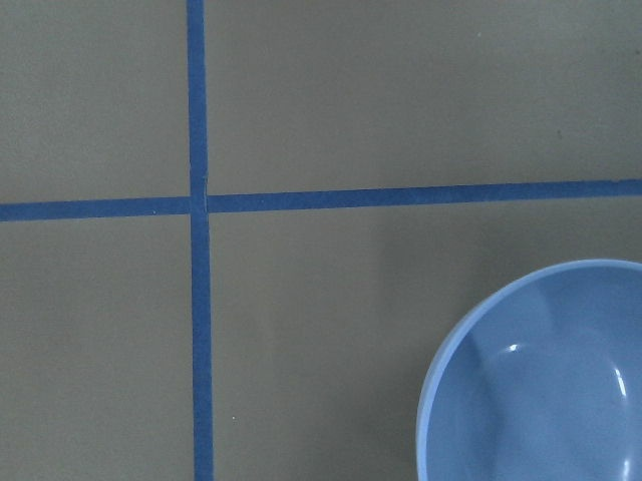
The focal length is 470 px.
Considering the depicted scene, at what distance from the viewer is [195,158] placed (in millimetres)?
257

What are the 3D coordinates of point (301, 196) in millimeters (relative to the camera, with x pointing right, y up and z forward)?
(-11, 25, 257)

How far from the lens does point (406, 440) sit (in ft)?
0.81

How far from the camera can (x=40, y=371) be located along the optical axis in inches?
9.60

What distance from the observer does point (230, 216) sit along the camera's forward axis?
0.836 feet

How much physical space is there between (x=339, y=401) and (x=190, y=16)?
0.23 metres

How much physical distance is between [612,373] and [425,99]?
0.18m

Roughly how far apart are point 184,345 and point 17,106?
162 millimetres

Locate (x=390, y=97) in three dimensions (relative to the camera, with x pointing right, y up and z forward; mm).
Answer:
(39, 82, 264)

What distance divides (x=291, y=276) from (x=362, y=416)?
8.3 cm

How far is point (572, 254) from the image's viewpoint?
0.847 feet

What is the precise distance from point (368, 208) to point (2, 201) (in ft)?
0.65

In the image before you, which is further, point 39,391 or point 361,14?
point 361,14

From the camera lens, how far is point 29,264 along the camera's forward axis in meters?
0.25

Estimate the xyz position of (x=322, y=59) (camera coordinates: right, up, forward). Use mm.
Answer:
(1, 104, 265)

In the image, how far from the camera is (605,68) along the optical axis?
270 millimetres

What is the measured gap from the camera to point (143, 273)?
9.85 inches

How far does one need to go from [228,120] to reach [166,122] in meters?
0.03

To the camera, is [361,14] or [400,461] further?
[361,14]

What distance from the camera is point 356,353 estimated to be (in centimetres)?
25.0
